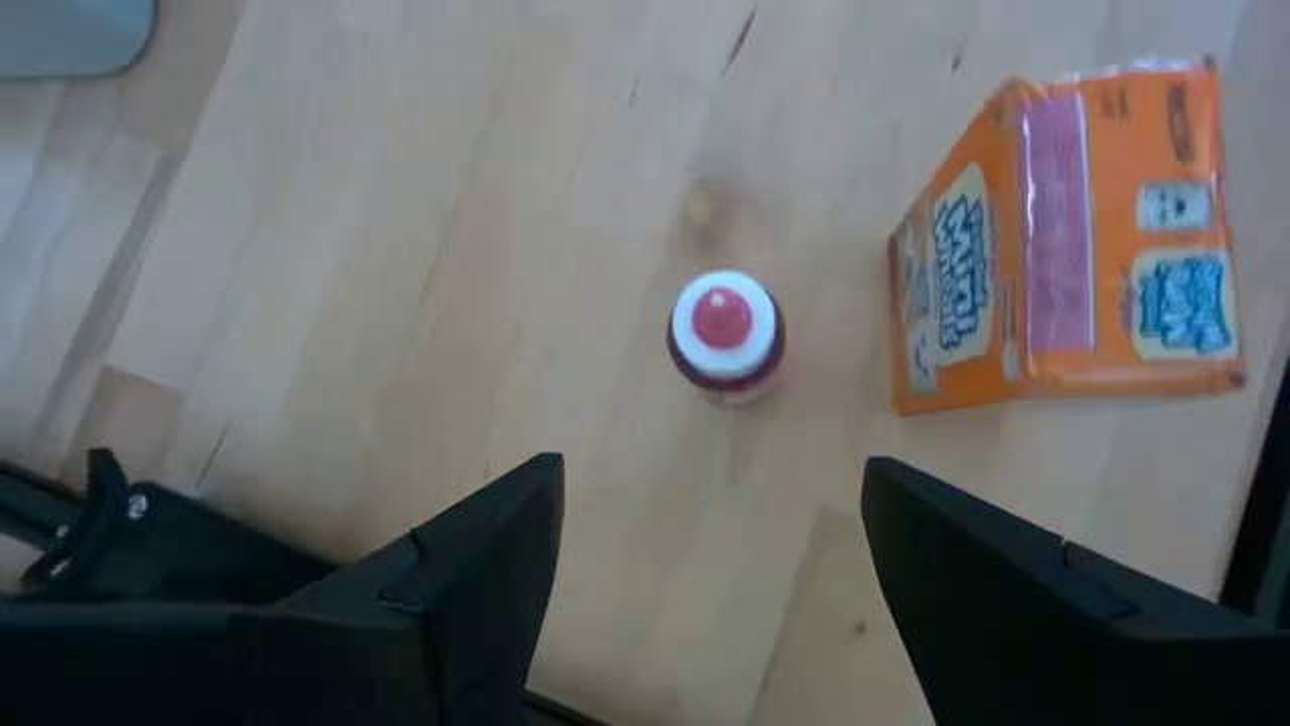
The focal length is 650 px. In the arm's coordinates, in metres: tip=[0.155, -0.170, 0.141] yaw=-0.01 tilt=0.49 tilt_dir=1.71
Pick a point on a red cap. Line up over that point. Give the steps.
Red cap: at (720, 331)
Where the gripper would land: (709, 468)
Offset right in the image ~ 0.004 m
Offset up in the image ~ 0.036 m
Image right, in the arm's axes = (cos(yaw), sin(yaw)) = (cos(-0.01), sin(-0.01)) = (1.000, -0.010)
Image up, in the arm's axes = (-sin(yaw), cos(yaw)) = (0.010, 1.000)
Move = offset right * image right + offset up * image up = 0.004 * (1.000, -0.010) + 0.036 * (0.010, 1.000) = (0.004, 0.036) m
Target = tip + move = (0.155, -0.170) + (0.004, 0.036) = (0.159, -0.134) m
Distance to move = sqrt(0.004**2 + 0.036**2) = 0.036 m
Lined up before the move (within 0.02 m)? 0.036 >= 0.02, so no
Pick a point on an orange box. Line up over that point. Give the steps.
Orange box: at (1067, 230)
Where the gripper would land: (709, 468)
Offset right in the image ~ 0.075 m
Offset up in the image ~ 0.051 m
Image right, in the arm's axes = (cos(yaw), sin(yaw)) = (cos(-0.01), sin(-0.01)) = (1.000, -0.010)
Image up, in the arm's axes = (-sin(yaw), cos(yaw)) = (0.010, 1.000)
Move = offset right * image right + offset up * image up = 0.075 * (1.000, -0.010) + 0.051 * (0.010, 1.000) = (0.076, 0.050) m
Target = tip + move = (0.155, -0.170) + (0.076, 0.050) = (0.231, -0.120) m
Distance to move = sqrt(0.076**2 + 0.050**2) = 0.091 m
Lined up before the move (within 0.02 m)? 0.091 >= 0.02, so no
